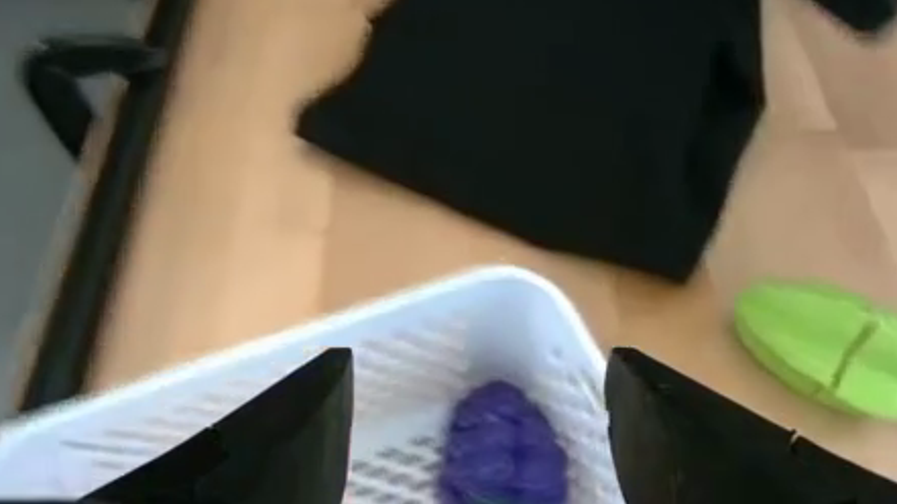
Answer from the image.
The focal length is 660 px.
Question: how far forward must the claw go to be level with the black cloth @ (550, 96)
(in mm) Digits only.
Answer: 270

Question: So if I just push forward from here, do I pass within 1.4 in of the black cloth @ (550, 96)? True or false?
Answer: False

